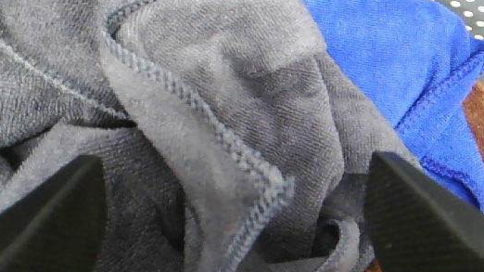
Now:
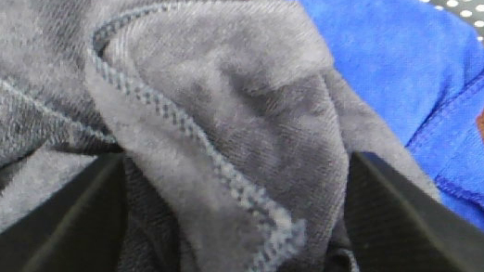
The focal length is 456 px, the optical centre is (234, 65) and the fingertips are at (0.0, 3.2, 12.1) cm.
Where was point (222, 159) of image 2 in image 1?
[223, 127]
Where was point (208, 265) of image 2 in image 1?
[210, 225]
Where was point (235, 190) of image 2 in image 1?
[235, 153]
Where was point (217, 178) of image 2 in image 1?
[219, 144]
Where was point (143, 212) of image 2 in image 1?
[151, 180]
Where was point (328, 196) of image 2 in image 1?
[320, 170]
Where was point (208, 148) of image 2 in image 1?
[211, 117]
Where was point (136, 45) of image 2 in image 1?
[145, 30]
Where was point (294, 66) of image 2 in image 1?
[290, 50]
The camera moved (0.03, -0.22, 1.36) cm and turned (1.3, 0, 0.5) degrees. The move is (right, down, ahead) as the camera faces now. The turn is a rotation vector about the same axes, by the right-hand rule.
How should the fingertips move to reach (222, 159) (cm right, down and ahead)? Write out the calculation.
In image 1: (223, 127)
Lens distortion: small
Without the rotation = (223, 127) rotated by (-1.3, 0, -0.5) degrees = (224, 138)
Parallax in y = 138 - 159 = -21 px
Pixels from centre = 138 - 65 = 73 px
Depth = (focal length · move down - pixels from centre · move ahead) / parallax = (456 · (-0.22) - 73 · 1.36) / (-21) = (-100.32 - 99.28) / (-21) = -199.6 / (-21) = 9.5 cm
Right of the camera = (x - centre x) · depth / focal length = (222 - 234) · 9.5 / 456 = -0.2 cm
Down from the camera = (y - centre y) · depth / focal length = (159 - 65) · 9.5 / 456 = 2.0 cm
Offset = (right, down, depth) - fingertips = (-0.2, 2.0, 9.5) - (0.0, 3.2, 12.1) = (-0.2, -1.2, -2.6) cm
Between the fingers? no
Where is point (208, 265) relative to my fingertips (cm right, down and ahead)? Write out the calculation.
In image 1: (210, 225)
Lens distortion: small
Without the rotation = (210, 225) rotated by (-1.3, 0, -0.5) degrees = (211, 237)
Parallax in y = 237 - 265 = -28 px
Pixels from centre = 237 - 65 = 172 px
Depth = (focal length · move down - pixels from centre · move ahead) / parallax = (456 · (-0.22) - 172 · 1.36) / (-28) = (-100.32 - 233.92) / (-28) = -334.24 / (-28) = 11.9 cm
Right of the camera = (x - centre x) · depth / focal length = (208 - 234) · 11.9 / 456 = -0.7 cm
Down from the camera = (y - centre y) · depth / focal length = (265 - 65) · 11.9 / 456 = 5.2 cm
Offset = (right, down, depth) - fingertips = (-0.7, 5.2, 11.9) - (0.0, 3.2, 12.1) = (-0.7, 2.0, -0.2) cm
Between the fingers? maybe
